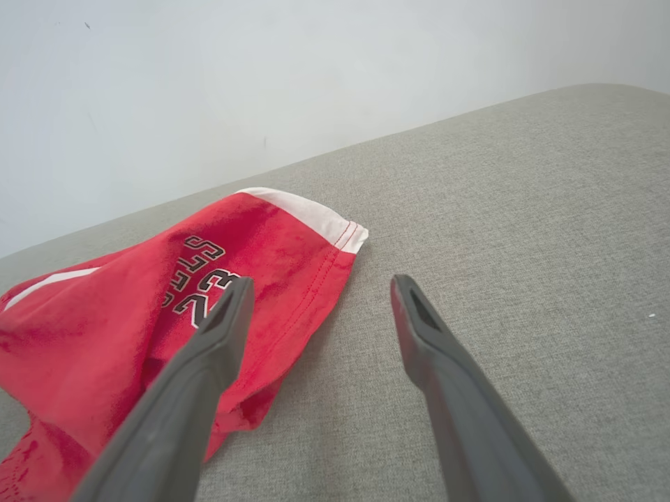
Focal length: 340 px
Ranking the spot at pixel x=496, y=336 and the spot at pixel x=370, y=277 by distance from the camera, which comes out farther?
The spot at pixel x=370, y=277
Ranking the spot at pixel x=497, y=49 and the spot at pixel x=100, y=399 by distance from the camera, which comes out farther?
The spot at pixel x=497, y=49
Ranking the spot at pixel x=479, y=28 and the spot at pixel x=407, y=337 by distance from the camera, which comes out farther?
The spot at pixel x=479, y=28
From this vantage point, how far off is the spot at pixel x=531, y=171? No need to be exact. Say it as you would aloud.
Two hundred seventy millimetres
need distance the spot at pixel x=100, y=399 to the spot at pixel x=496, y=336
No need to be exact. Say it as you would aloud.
One hundred eighty-seven millimetres
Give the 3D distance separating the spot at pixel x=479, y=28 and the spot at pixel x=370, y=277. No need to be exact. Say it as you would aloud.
Five hundred four millimetres
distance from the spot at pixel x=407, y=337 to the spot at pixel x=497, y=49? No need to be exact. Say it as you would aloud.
Six hundred eight millimetres
